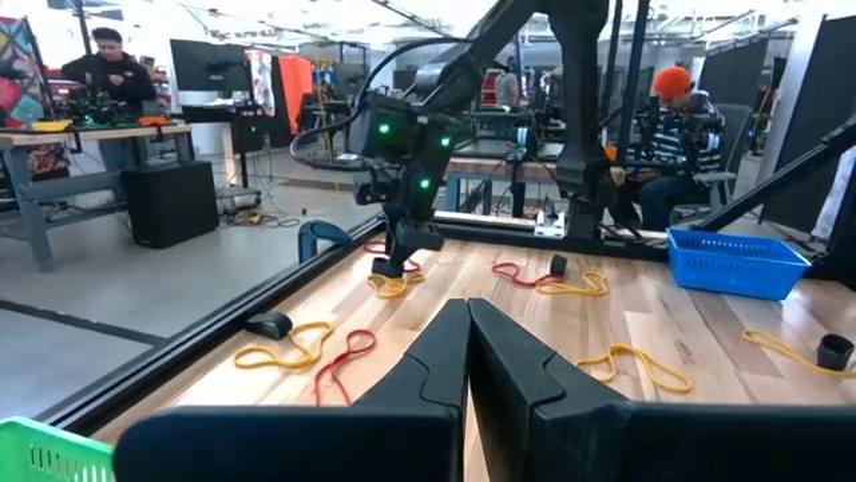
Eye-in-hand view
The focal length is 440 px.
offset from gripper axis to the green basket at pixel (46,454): Left by 233 mm; down by 143 mm
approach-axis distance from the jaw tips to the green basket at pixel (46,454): 95 mm
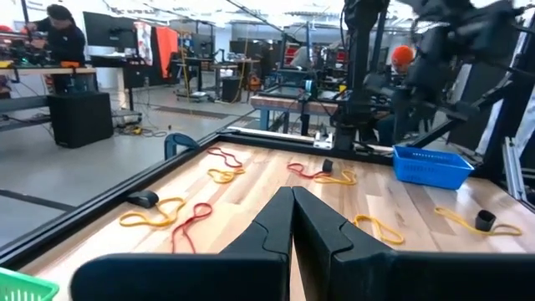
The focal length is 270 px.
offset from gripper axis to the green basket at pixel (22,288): Left by 214 mm; down by 126 mm
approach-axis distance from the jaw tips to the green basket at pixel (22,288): 74 mm
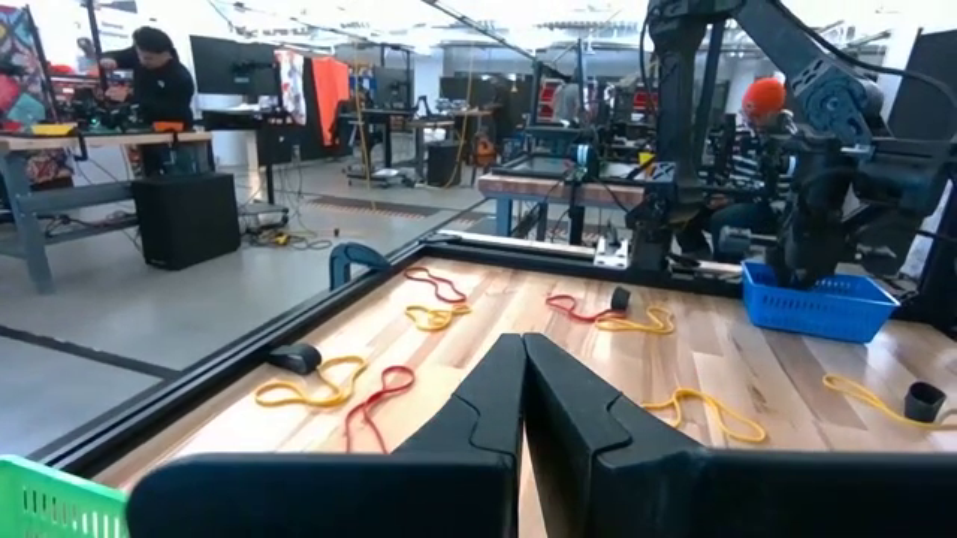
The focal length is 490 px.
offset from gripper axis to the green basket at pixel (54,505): Left by 227 mm; down by 139 mm
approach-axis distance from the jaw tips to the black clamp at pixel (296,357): 299 mm
